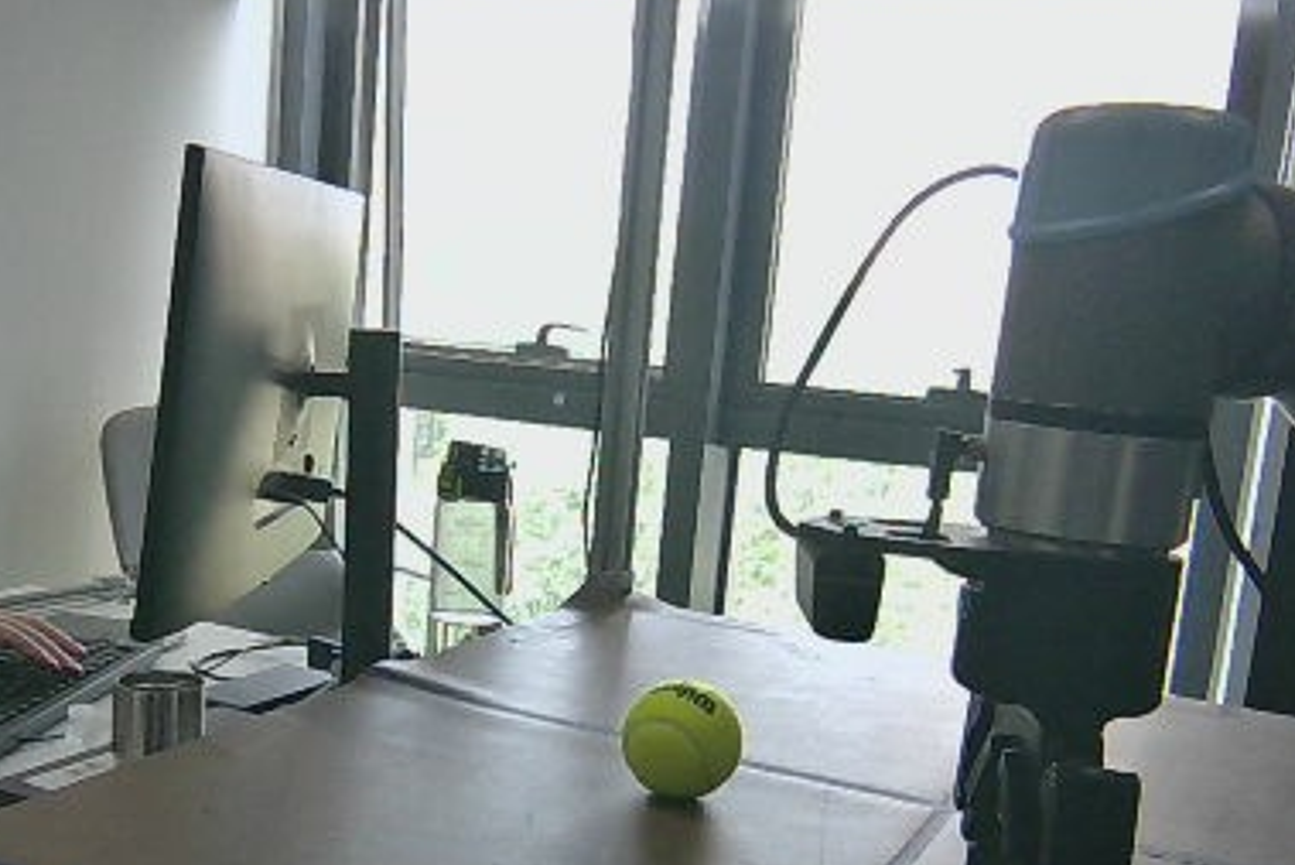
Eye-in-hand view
### Does the tennis ball at pixel (681,723) fit in 3 centimeters of space side to side? (yes/no)
No

